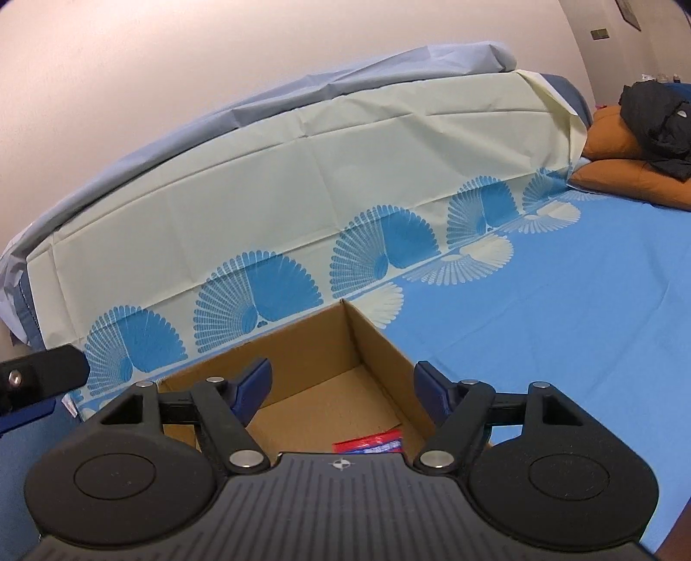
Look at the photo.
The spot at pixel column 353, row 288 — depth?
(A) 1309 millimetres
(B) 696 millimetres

B

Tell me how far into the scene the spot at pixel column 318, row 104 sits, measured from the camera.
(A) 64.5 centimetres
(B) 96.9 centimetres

A

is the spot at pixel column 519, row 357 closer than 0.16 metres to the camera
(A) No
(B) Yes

A

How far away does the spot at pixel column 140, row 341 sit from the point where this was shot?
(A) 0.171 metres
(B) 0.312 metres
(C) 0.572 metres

C

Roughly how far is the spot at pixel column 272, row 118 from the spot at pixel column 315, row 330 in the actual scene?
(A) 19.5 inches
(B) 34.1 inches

A

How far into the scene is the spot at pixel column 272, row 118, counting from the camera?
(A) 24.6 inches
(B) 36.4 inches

A

